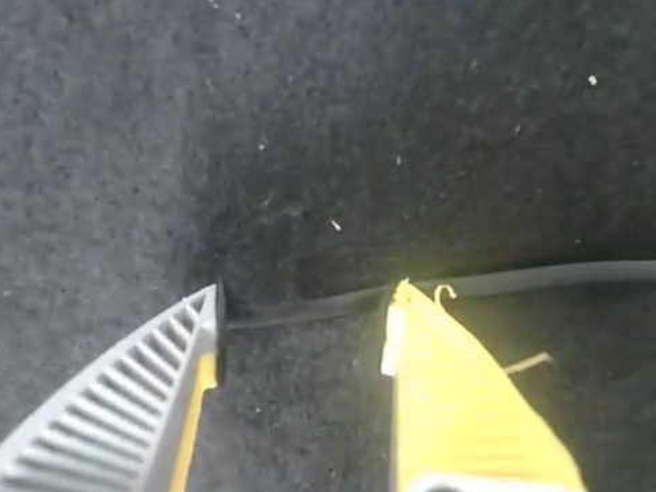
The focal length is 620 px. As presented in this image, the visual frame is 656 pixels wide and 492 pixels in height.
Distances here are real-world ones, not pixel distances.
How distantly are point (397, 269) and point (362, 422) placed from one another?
1.39 inches

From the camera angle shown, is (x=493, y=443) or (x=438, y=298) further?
(x=438, y=298)

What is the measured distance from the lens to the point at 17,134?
4.13 inches

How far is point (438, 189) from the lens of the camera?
11.5 centimetres

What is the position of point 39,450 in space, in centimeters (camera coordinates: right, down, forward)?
(-3.7, 2.6, 7.8)

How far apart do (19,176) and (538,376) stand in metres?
0.107

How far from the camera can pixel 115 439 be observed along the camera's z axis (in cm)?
8.0

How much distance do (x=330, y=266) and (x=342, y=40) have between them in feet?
0.136

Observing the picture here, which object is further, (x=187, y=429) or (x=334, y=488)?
(x=334, y=488)

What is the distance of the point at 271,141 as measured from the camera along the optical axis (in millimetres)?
109

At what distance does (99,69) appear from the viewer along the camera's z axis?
10.2 cm

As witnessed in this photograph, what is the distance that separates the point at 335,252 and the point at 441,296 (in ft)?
0.074

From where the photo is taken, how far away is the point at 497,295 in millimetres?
124

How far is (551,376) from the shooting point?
131 mm

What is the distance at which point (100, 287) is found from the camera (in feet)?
0.384

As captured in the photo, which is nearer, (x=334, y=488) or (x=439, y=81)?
(x=439, y=81)

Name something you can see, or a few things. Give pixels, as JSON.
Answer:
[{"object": "cable", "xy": [575, 276]}]

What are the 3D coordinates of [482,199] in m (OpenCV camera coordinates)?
(0.028, -0.009, 0.116)
